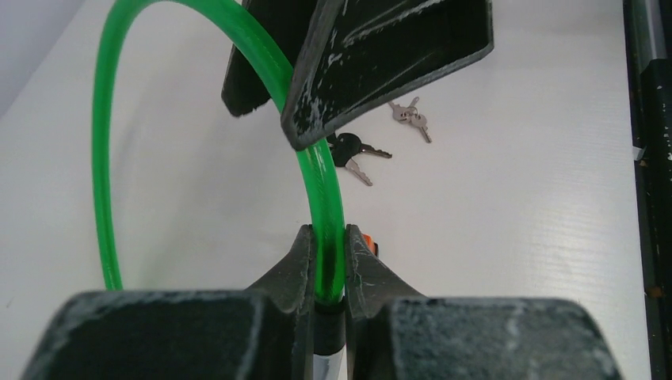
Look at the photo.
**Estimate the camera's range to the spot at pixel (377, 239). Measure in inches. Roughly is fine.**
11 inches

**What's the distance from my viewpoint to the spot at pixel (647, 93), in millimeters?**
287 millimeters

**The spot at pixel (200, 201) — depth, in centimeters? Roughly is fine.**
33 centimeters

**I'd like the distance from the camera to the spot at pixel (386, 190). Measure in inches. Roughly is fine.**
12 inches

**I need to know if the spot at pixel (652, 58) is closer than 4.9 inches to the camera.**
no

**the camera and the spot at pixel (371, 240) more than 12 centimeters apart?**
yes

